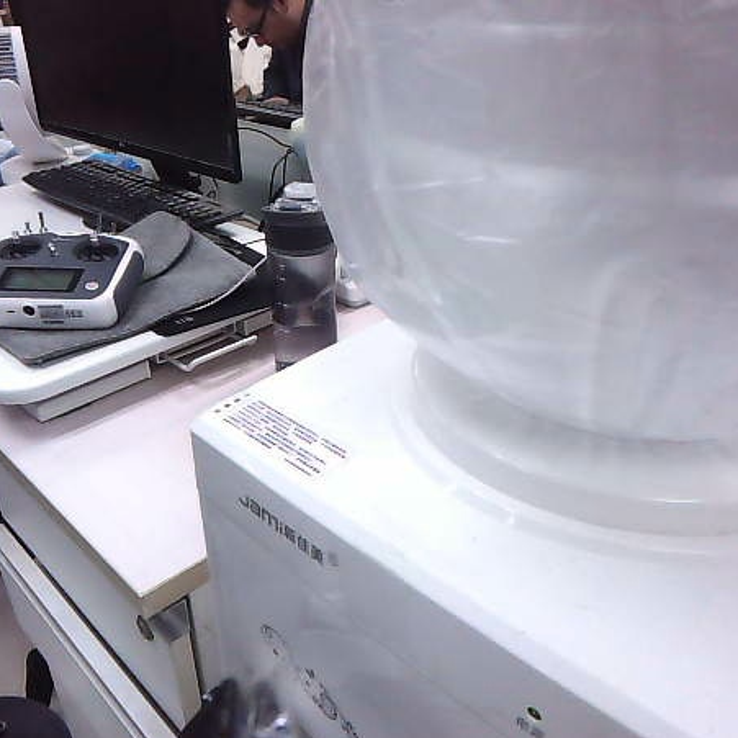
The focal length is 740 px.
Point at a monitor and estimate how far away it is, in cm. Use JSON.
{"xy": [123, 74], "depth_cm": 107.1}
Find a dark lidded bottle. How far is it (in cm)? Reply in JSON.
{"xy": [303, 279], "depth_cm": 74.7}
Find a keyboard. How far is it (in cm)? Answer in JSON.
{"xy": [121, 192], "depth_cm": 116.3}
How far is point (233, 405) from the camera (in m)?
0.377
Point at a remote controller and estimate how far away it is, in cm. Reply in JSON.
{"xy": [49, 279], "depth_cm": 79.5}
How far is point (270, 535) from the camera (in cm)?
34.2
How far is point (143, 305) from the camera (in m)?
0.824
